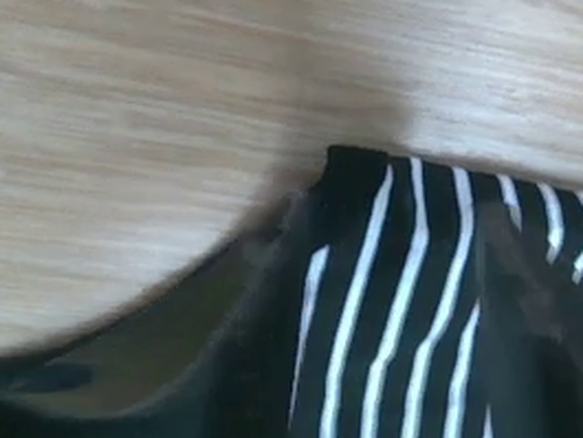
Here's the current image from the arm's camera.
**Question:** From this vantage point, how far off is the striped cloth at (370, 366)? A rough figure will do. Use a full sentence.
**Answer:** In camera coordinates, the striped cloth at (370, 366) has a depth of 7 inches.

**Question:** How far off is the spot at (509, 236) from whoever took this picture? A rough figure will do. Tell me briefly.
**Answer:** The spot at (509, 236) is at a depth of 5 inches.

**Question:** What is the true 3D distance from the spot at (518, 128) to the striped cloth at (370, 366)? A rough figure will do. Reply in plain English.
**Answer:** Straight-line distance, the spot at (518, 128) to the striped cloth at (370, 366): 2 inches.

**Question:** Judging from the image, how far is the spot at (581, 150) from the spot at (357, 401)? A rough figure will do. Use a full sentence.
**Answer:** The 3D distance between the spot at (581, 150) and the spot at (357, 401) comes to 3 inches.

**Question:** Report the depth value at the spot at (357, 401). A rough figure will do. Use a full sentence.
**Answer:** The range from the camera to the spot at (357, 401) is 7 inches.

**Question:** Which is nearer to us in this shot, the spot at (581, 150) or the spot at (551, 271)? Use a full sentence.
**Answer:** From the camera's viewpoint, the closer of the spot at (581, 150) and the spot at (551, 271) is the spot at (551, 271).

